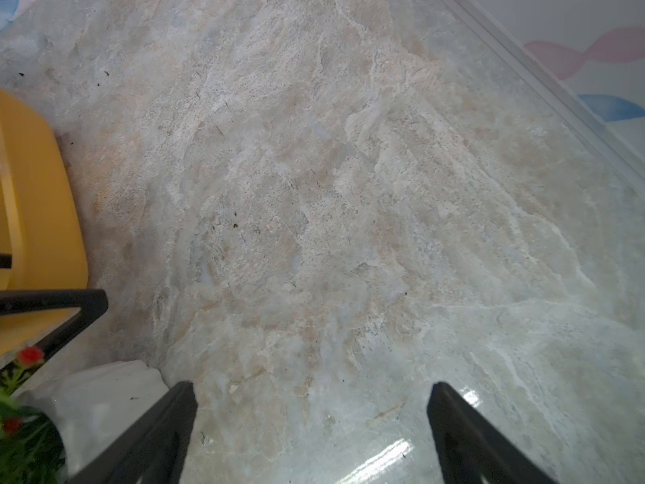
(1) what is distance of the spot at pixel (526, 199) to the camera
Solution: 24.7 centimeters.
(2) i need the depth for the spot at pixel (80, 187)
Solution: I'd say 30.5 centimeters.
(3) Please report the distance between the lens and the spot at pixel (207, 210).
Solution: I'd estimate 27.9 centimeters.
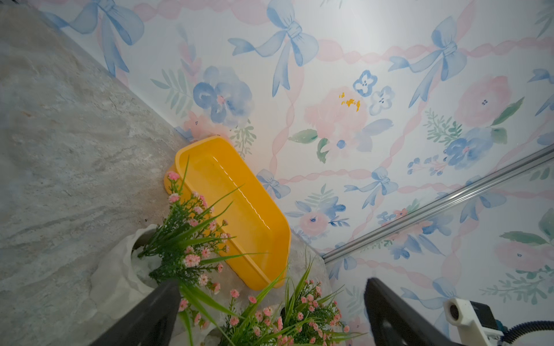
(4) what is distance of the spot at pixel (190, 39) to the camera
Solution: 43.2 centimeters.
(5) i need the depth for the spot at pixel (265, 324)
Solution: I'd say 22.6 centimeters.
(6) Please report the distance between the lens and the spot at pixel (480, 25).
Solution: I'd estimate 47.4 centimeters.
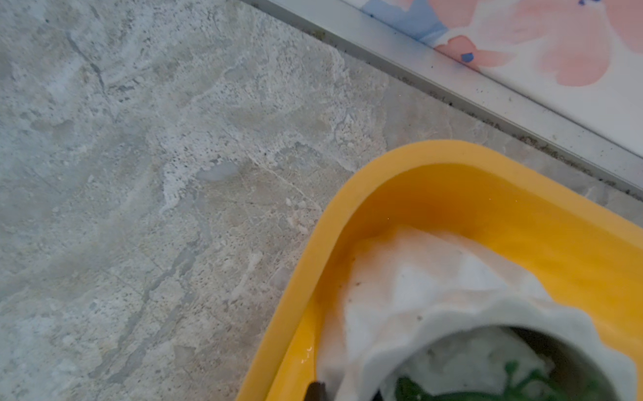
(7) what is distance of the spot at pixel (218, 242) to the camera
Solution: 16.8 centimeters.
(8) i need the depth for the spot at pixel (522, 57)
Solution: I'd say 19.0 centimeters.
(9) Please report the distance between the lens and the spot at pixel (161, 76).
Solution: I'd estimate 17.4 centimeters.
